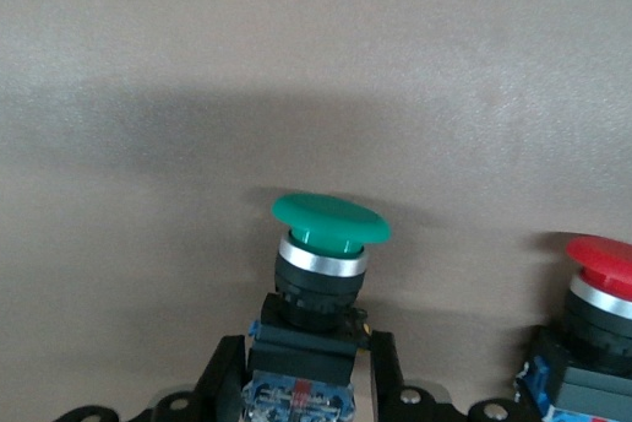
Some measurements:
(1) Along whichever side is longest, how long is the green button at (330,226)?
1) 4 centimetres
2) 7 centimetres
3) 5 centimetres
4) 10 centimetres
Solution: 1) 4 centimetres
